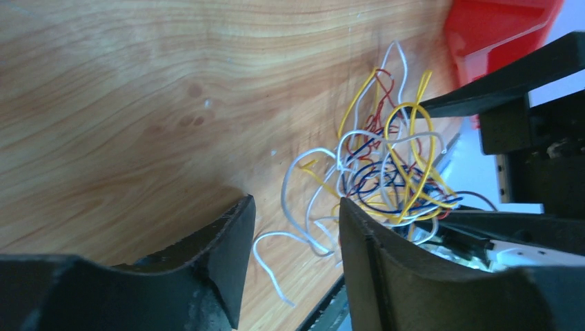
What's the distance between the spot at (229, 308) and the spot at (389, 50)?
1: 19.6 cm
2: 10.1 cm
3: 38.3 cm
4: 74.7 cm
1
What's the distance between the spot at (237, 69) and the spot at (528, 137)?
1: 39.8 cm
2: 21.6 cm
2
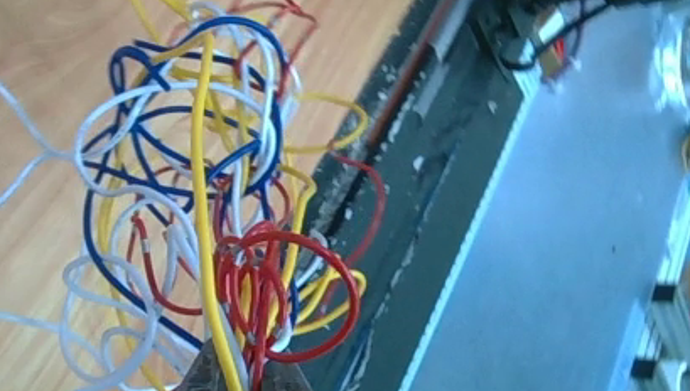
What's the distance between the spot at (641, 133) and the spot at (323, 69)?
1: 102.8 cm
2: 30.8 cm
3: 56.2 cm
3
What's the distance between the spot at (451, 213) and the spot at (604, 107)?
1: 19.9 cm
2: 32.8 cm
2
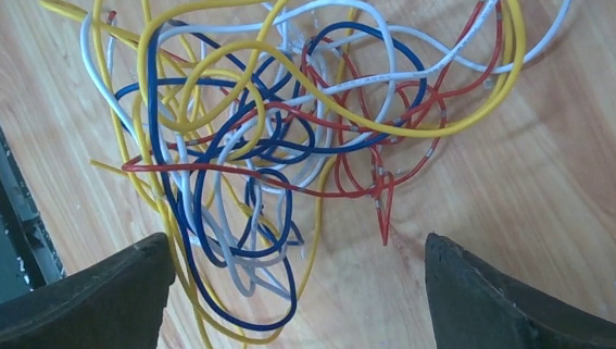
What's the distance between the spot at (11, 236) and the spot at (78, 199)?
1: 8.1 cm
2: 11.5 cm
1
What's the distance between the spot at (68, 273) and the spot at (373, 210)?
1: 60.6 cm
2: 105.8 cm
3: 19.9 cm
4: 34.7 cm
3
